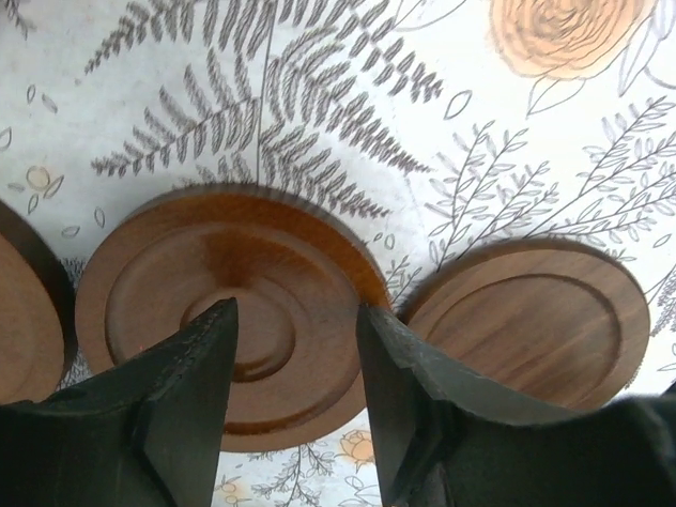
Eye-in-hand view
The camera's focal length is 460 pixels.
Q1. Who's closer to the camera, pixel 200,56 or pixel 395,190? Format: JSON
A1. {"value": "pixel 200,56"}

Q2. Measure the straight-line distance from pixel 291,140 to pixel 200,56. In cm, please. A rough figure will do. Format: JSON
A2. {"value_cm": 3}

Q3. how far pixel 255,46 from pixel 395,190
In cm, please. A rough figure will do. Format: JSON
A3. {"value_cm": 6}

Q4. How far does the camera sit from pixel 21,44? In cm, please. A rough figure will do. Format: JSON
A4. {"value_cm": 12}

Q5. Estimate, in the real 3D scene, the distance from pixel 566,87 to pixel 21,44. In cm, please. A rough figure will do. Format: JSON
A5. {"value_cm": 15}

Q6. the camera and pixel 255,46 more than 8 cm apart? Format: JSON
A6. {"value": true}

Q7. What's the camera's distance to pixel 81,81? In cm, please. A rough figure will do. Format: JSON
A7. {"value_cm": 13}

